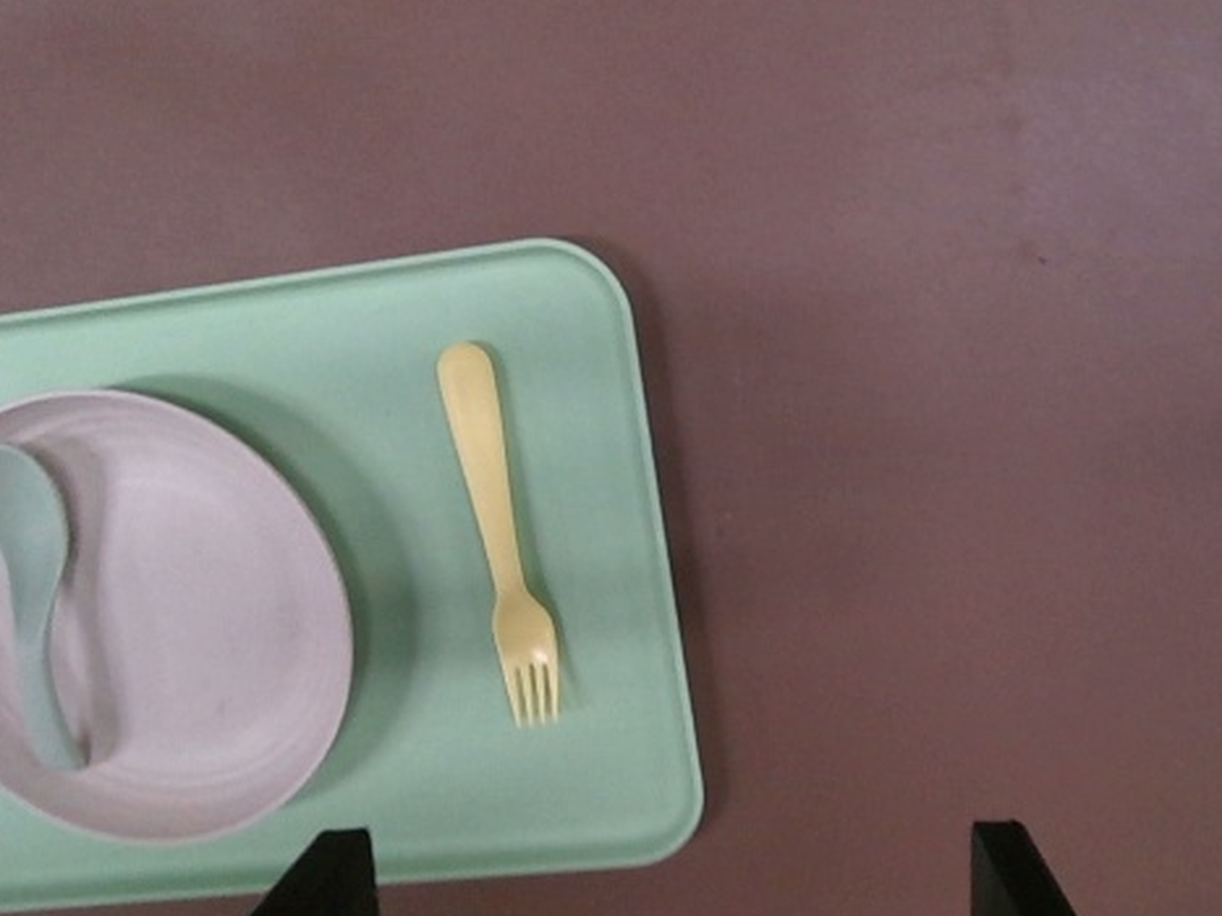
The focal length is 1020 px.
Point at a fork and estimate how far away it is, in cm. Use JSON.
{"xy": [522, 629], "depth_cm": 42.2}
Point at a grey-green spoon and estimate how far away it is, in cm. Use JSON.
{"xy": [22, 506], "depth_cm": 41.6}
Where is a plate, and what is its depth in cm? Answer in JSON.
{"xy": [202, 621], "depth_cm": 43.5}
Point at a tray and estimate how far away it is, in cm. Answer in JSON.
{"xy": [307, 362], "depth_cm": 40.8}
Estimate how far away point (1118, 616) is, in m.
0.405
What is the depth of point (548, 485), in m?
0.412
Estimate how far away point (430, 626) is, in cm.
42.8
